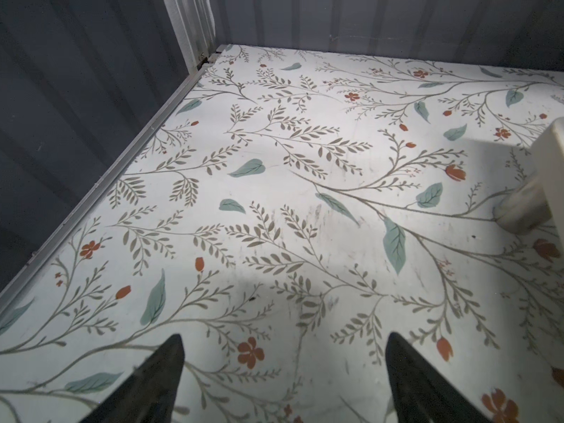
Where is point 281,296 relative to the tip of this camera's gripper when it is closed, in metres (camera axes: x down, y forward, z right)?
(-0.001, 0.056, 0.000)

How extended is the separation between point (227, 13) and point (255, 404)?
44.5cm

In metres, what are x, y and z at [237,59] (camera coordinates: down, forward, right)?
(-0.188, 0.317, -0.059)

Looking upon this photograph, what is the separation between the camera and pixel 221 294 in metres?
0.15

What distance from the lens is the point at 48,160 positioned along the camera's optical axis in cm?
23.0

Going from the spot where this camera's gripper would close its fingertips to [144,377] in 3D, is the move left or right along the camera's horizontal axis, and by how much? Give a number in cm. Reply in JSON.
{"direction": "left", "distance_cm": 4.1}

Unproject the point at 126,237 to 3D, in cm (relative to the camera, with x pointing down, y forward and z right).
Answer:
(1.8, 17.9, -11.6)

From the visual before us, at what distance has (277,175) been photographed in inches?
8.04

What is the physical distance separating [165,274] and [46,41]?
229 mm

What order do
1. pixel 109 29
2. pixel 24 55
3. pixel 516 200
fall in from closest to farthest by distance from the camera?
pixel 516 200
pixel 24 55
pixel 109 29

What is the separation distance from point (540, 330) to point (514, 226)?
0.204 feet

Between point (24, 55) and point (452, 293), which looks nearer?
point (452, 293)

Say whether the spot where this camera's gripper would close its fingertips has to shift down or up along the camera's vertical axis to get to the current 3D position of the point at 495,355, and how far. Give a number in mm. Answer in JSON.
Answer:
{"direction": "down", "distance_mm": 22}

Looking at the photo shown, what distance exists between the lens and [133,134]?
1.030 feet

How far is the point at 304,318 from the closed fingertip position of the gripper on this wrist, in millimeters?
51

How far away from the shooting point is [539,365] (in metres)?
0.12

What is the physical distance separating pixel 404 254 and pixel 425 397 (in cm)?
10.3

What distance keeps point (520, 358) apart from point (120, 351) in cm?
22.1

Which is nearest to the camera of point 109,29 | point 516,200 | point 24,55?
point 516,200

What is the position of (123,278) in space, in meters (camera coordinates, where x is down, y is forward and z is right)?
(0.042, 0.162, -0.107)

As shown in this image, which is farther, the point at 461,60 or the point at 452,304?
the point at 461,60

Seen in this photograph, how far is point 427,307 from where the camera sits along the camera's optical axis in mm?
142

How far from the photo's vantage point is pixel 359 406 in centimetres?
11.9

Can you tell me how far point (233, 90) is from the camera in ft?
0.91

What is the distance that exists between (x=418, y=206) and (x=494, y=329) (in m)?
0.08

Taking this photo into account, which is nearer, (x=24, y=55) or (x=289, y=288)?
(x=289, y=288)

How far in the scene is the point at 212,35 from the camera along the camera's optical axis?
381 mm
